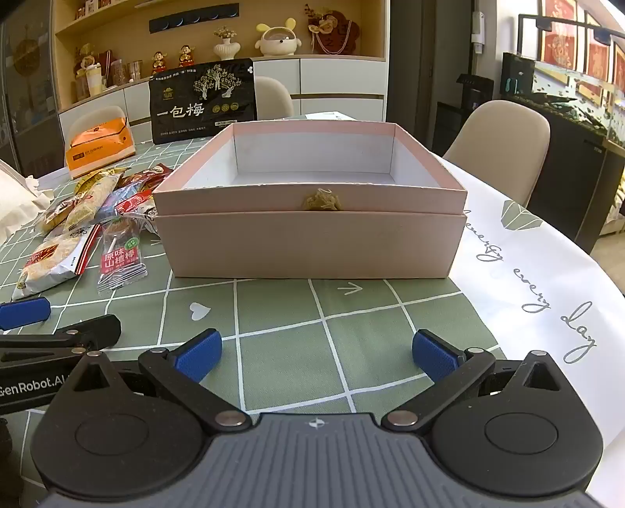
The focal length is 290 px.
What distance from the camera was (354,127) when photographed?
316 mm

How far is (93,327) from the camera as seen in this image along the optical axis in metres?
0.125

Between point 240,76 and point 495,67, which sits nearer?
point 240,76

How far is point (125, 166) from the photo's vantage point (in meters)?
0.421

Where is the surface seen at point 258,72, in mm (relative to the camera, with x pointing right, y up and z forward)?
(-259, 854, 1077)

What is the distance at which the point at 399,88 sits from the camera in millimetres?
2593

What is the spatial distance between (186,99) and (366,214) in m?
0.548

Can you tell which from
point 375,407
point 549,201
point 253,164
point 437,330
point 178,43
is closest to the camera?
point 375,407

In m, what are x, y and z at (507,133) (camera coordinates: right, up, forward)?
(0.606, 0.417, 0.710)

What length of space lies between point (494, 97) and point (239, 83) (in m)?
2.022

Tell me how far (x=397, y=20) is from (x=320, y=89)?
2.118m

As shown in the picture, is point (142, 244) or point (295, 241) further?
point (142, 244)

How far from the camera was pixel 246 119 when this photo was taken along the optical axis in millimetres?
530

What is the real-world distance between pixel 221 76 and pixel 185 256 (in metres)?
0.493

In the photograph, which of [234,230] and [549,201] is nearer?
[234,230]

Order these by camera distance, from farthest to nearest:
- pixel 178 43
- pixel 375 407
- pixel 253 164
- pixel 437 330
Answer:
pixel 178 43
pixel 253 164
pixel 437 330
pixel 375 407

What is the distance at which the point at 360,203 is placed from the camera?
16.2cm

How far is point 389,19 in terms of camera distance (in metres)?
0.991

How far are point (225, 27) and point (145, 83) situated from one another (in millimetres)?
509

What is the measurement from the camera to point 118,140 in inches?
17.65

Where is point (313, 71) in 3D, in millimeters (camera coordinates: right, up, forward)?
(-12, 880, 1123)

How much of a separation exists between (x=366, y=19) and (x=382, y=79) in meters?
0.408

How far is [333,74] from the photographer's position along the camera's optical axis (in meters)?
1.148
